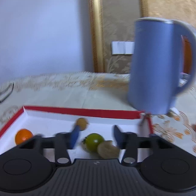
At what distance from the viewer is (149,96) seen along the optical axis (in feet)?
0.803

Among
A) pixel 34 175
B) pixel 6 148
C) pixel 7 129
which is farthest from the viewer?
pixel 7 129

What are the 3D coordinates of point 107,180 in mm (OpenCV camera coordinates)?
(5, 38, 41)

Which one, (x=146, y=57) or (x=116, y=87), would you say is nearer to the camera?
(x=146, y=57)

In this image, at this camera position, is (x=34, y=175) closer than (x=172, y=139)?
Yes

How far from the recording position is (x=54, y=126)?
239mm

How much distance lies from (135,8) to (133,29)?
0.552 feet

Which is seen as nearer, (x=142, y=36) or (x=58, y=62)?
(x=142, y=36)

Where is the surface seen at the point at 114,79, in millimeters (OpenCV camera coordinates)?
(66, -76, 458)

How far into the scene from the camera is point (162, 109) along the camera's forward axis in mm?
248

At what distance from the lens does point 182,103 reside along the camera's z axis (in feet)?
0.933

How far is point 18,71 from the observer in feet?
2.702

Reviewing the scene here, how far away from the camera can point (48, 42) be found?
0.737 metres

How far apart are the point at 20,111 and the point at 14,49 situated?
0.842 m

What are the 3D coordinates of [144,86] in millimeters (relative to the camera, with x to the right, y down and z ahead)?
(107, -26, 245)

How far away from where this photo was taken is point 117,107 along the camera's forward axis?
29.7cm

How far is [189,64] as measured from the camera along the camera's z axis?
68.0cm

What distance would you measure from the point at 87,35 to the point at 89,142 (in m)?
0.774

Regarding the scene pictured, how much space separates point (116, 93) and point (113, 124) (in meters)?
0.145

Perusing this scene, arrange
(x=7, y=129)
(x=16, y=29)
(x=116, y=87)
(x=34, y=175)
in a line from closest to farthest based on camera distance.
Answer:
1. (x=34, y=175)
2. (x=7, y=129)
3. (x=116, y=87)
4. (x=16, y=29)

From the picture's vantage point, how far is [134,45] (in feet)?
0.809

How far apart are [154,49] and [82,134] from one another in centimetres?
23.0

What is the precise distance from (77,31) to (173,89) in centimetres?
75.5
